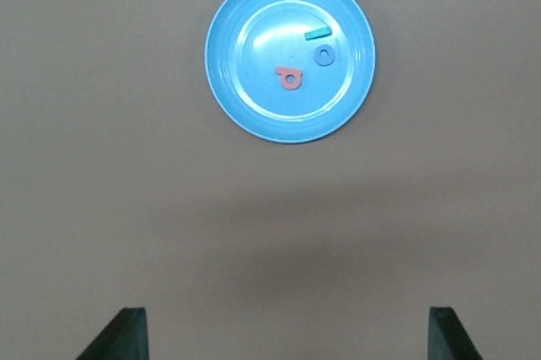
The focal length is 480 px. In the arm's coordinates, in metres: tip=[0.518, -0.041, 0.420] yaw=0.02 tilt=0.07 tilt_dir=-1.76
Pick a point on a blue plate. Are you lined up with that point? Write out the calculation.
Blue plate: at (289, 53)
Going straight down, the gripper lands at: (316, 138)
Gap right in the image ≈ -0.031 m
Gap up in the image ≈ 0.100 m
Image right, in the arm's axes = (cos(yaw), sin(yaw)) = (cos(0.02), sin(0.02)) = (1.000, 0.020)
Image up, in the arm's axes = (-sin(yaw), cos(yaw)) = (-0.020, 1.000)
Move = gap right × image right + gap up × image up = -0.031 × (1.000, 0.020) + 0.100 × (-0.020, 1.000) = (-0.033, 0.099) m
New position = tip + move = (0.518, -0.041) + (-0.033, 0.099) = (0.485, 0.058) m
Distance to move = √((-0.033)² + 0.099²) = 0.104 m
Lined up (within 0.02 m)? 0.104 ≥ 0.02, so no
